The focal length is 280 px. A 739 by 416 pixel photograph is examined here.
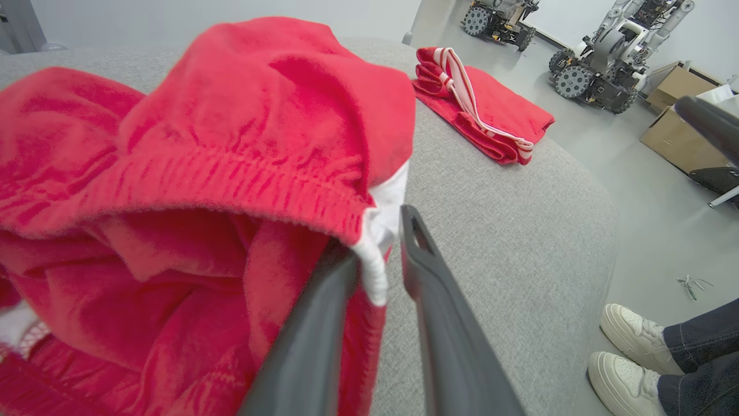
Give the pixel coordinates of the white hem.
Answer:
(375, 255)

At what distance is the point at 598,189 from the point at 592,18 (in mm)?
3392

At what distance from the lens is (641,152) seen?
66.16 inches

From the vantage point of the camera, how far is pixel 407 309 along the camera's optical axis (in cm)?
16.3

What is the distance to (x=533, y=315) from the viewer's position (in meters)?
0.200

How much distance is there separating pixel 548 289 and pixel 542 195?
11.8 centimetres

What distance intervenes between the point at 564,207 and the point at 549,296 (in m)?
0.132

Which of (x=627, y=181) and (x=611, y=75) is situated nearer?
(x=627, y=181)

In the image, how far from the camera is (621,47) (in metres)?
1.724

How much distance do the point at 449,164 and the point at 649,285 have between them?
1046 mm

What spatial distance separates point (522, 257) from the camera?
0.751ft

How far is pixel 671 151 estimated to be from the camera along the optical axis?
1.724m

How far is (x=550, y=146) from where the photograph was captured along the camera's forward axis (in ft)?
1.309

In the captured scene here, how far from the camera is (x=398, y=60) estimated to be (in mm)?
429

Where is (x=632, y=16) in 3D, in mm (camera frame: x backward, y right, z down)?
(-1811, 1786, -1247)

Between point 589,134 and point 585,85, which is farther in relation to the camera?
point 585,85

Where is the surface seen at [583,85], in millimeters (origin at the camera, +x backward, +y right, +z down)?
(-1836, 1426, -761)

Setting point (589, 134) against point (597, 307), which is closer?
point (597, 307)
